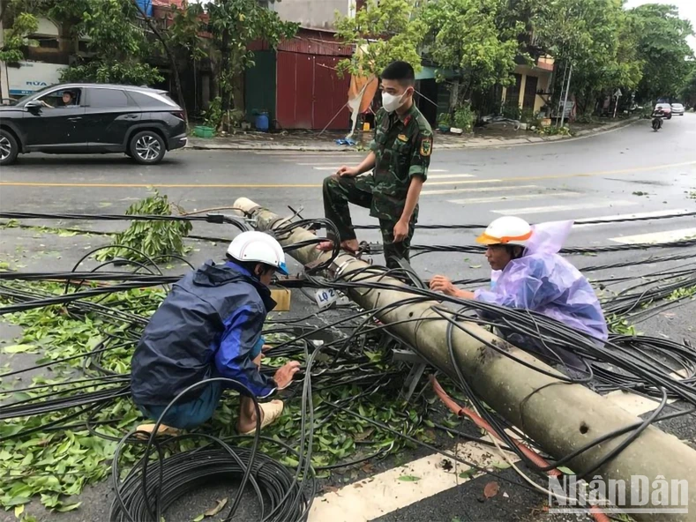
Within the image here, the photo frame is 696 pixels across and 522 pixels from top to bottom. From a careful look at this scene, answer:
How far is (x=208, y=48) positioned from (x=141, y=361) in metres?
17.2

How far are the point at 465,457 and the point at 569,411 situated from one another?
95 cm

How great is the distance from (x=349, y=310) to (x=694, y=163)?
18.3m

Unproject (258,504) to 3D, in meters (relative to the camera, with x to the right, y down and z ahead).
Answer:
(-0.41, 1.12, 2.60)

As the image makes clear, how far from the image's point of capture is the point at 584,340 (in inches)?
104

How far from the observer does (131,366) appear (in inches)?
109

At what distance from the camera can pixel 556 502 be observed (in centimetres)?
269

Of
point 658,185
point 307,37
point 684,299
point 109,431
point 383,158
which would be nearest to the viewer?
point 109,431

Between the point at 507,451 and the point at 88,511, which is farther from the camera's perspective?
the point at 507,451

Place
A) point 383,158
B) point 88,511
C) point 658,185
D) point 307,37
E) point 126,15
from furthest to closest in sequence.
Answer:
point 307,37 > point 126,15 > point 658,185 > point 383,158 > point 88,511

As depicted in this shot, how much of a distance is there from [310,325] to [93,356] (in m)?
1.55

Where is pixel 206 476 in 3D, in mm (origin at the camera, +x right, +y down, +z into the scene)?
(-664, 1016, 2657)

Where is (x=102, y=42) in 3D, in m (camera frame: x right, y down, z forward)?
(-7.00, -6.23, 16.12)

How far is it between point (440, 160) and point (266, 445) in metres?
14.4

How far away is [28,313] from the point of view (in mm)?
4275

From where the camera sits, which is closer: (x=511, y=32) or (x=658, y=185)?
(x=658, y=185)

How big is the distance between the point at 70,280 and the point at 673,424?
4.45 metres

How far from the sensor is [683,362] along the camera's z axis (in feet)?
13.4

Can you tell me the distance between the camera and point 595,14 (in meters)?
27.6

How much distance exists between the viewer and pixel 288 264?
6.16 m

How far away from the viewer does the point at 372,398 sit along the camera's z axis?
3.43 m

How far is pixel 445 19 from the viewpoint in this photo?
883 inches
